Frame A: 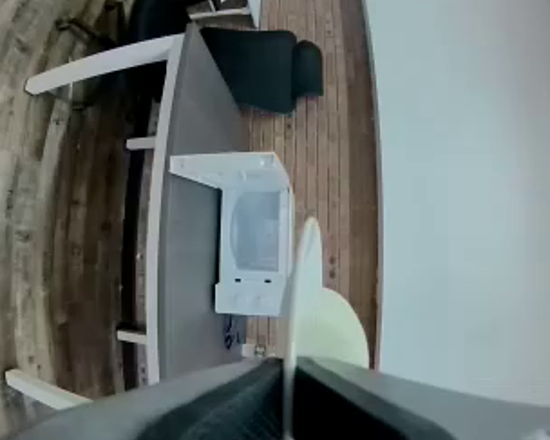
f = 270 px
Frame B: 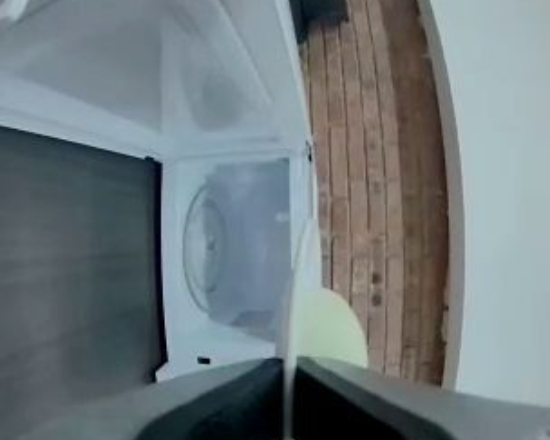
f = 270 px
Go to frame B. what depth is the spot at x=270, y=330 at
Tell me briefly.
0.40m from the camera.
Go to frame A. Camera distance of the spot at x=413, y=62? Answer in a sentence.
I'd say 1.30m.
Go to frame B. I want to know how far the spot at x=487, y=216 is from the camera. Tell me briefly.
Roughly 0.65m.
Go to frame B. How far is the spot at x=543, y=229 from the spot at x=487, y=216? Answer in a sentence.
That's roughly 0.22m.
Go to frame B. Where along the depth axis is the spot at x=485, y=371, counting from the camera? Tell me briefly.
Close to 0.62m.
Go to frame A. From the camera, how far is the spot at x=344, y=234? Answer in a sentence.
The depth is 1.37m.
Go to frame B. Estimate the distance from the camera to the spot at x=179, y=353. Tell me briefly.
Approximately 0.40m.
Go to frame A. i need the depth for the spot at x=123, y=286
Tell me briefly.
Depth: 1.49m.
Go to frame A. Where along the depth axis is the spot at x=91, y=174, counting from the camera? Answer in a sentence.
It's 1.26m away.
